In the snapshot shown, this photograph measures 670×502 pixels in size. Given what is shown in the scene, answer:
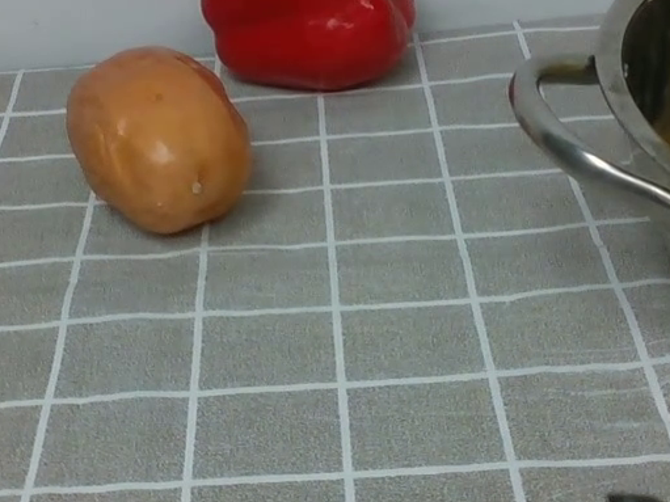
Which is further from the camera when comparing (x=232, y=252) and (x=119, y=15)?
(x=119, y=15)

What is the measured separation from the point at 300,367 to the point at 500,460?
72mm

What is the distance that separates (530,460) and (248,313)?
111 millimetres

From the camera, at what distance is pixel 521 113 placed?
0.35 metres

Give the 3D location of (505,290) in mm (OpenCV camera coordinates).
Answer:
(57, 13, 400)

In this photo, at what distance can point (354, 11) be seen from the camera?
19.45 inches

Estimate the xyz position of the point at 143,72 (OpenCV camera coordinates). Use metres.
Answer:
(-0.070, -0.065, 0.428)

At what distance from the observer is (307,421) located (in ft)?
1.16

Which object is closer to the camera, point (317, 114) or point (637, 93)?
point (637, 93)

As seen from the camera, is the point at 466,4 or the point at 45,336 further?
the point at 466,4

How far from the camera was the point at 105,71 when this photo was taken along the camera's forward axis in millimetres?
436

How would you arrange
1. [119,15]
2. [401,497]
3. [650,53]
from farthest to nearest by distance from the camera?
[119,15], [650,53], [401,497]

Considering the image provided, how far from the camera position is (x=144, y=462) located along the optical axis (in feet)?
1.12

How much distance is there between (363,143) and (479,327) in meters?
0.12

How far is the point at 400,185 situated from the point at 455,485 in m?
0.16

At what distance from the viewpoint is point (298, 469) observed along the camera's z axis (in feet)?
1.10

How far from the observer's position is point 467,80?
522mm

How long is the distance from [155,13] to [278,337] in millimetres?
230

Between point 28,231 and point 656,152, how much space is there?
23.7 centimetres

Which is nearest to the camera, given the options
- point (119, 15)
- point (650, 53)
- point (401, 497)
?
point (401, 497)

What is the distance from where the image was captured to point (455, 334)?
383mm

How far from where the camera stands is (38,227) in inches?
17.72

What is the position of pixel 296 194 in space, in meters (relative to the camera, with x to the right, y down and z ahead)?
(-0.015, -0.022, 0.457)
